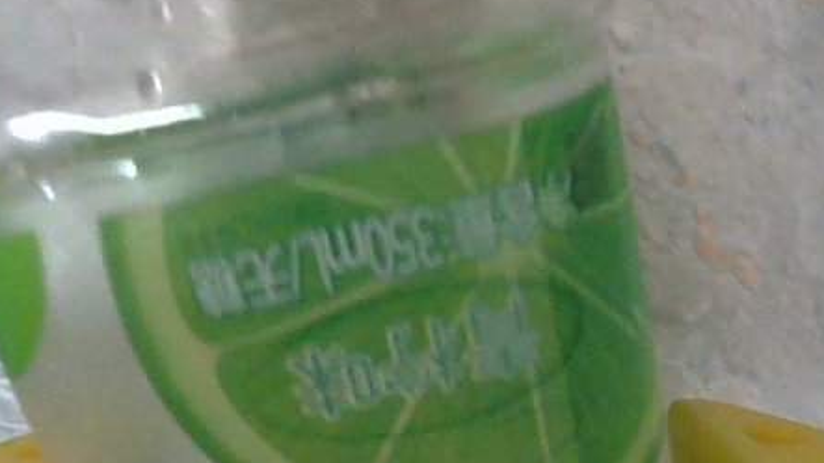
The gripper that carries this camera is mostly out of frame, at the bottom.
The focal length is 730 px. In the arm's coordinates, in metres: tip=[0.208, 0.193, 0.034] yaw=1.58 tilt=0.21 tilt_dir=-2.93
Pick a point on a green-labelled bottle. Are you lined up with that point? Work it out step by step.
Green-labelled bottle: at (365, 370)
Where the gripper would land: (415, 356)
Gap right in the image: about -0.002 m
Gap up in the image: about 0.029 m
Image right, in the arm's axes = (cos(yaw), sin(yaw)) = (cos(1.58), sin(1.58)) = (-0.009, 1.000)
Image up, in the arm's axes = (-sin(yaw), cos(yaw)) = (-1.000, -0.009)
Move = gap right * image right + gap up * image up = -0.002 * (-0.009, 1.000) + 0.029 * (-1.000, -0.009) = (-0.029, -0.002) m
Target = tip + move = (0.208, 0.193) + (-0.029, -0.002) = (0.179, 0.191) m
Distance to move = sqrt((-0.029)^2 + (-0.002)^2) = 0.029 m
Lined up (within 0.02 m)? 0.029 >= 0.02, so no
